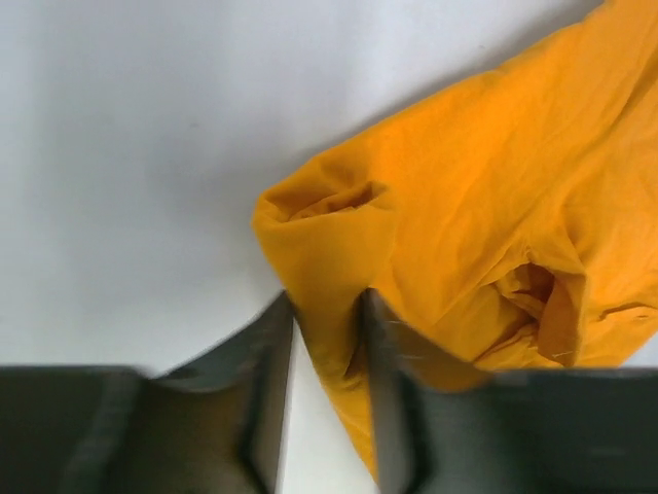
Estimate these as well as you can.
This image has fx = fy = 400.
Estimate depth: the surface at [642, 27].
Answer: 20.0 cm
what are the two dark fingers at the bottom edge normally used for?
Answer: They are gripper fingers, used for grasping and holding objects.
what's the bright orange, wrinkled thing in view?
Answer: It's a piece of orange fabric, folded and bunched up in places.
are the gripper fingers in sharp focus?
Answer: No, they're blurry.
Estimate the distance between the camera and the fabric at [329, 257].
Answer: 13.4 cm
